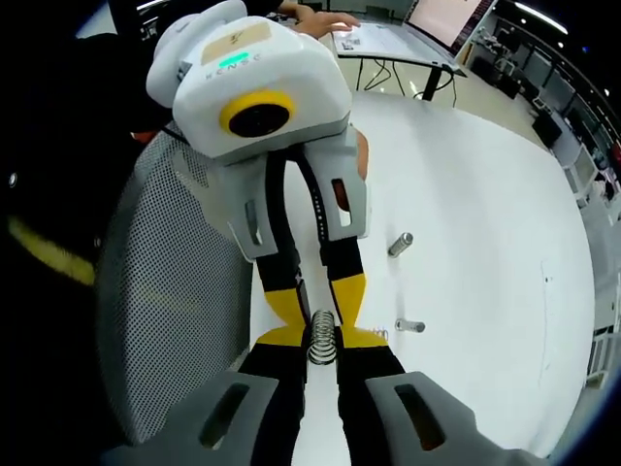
Operator: What depth would a depth sensor at the camera report for the short silver metal pin at x=400, y=244? I need it in centimetres.
Robot: 21.9 centimeters
Operator: Which sits in front relative to the camera, the spot at pixel x=268, y=142 or the spot at pixel x=428, y=121?
Robot: The spot at pixel x=268, y=142
Operator: what depth is the spot at pixel x=156, y=172 at
I need it in centimetres.
Robot: 15.9 centimeters
Operator: Between the spot at pixel x=441, y=342 and the spot at pixel x=378, y=153, which is at greater depth?
Robot: The spot at pixel x=378, y=153
